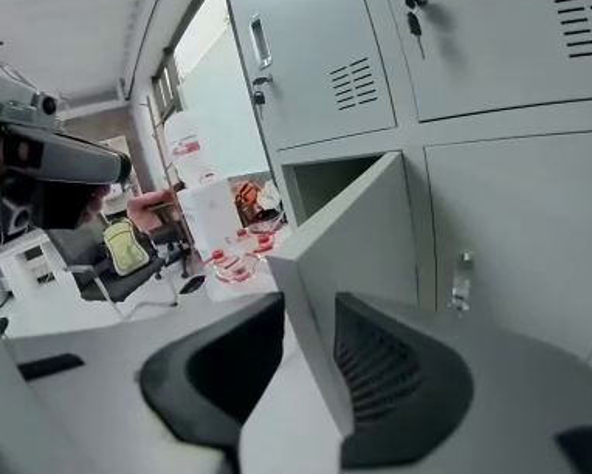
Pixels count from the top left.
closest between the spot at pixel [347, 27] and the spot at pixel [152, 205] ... the spot at pixel [347, 27]
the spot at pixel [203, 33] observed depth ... 6ft
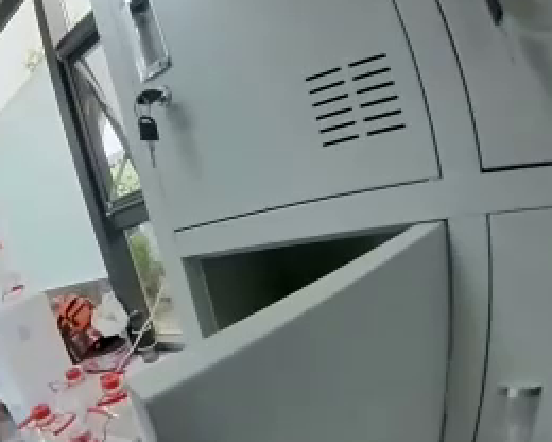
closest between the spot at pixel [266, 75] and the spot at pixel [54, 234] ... the spot at pixel [266, 75]
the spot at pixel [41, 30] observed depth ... 4ft
